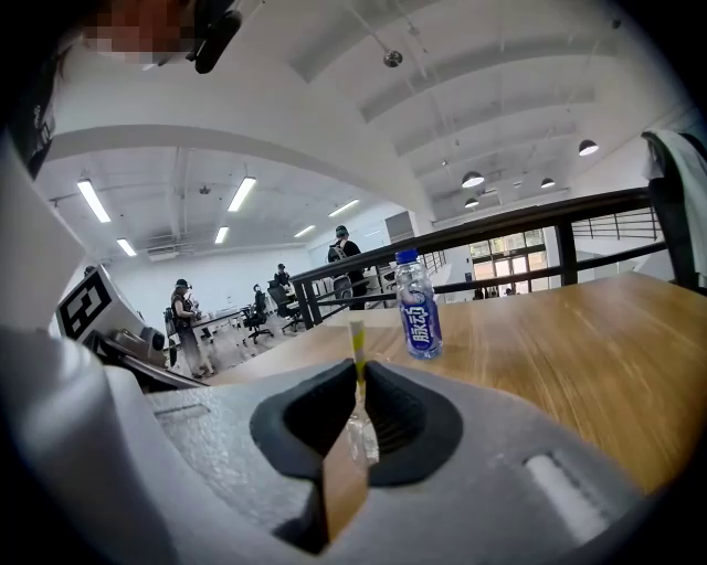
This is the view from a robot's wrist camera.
camera depth of the bottle: 27.5 centimeters
the bottle grasp width: 6.6 centimeters
